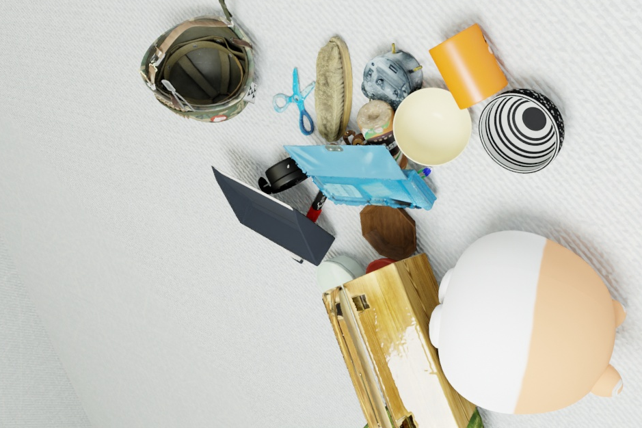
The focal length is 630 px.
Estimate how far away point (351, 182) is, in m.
1.052
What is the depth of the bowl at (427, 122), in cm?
97.3
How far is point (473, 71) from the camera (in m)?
0.865
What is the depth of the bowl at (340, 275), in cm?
129.0
